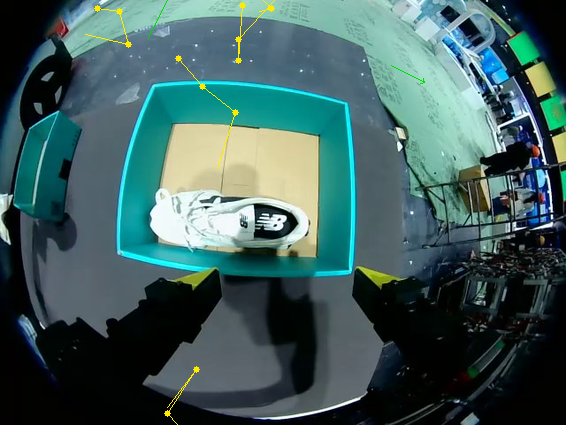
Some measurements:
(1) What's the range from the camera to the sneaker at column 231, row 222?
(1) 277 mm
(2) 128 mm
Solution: 1
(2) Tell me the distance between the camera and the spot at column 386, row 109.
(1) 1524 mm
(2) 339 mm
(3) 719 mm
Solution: 1
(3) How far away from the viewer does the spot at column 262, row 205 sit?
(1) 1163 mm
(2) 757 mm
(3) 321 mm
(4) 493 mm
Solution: 3
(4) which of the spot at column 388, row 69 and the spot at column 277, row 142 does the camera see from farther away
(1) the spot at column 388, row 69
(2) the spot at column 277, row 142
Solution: 1
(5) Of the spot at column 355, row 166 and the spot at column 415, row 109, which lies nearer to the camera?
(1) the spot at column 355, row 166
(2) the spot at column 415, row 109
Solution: 1
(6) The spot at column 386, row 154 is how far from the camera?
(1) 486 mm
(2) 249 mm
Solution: 1
